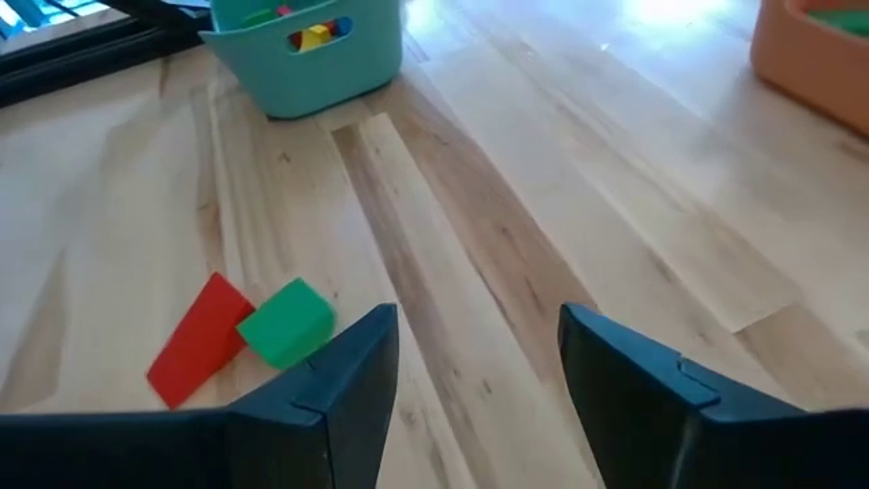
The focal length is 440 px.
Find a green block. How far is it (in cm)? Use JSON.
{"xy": [285, 330], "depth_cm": 21.0}
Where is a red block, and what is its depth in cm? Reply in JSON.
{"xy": [204, 345], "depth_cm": 21.7}
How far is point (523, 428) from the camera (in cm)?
18.9
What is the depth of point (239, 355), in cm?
22.7
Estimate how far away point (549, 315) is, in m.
0.218
